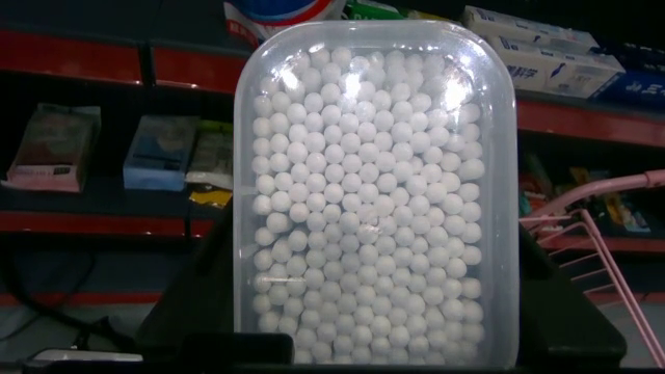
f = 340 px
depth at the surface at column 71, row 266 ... 0.973m.
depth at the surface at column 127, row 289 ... 0.984m.
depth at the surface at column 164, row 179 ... 0.715m.
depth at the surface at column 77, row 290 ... 0.952m.
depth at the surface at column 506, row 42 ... 0.434m.
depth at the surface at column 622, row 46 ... 0.512m.
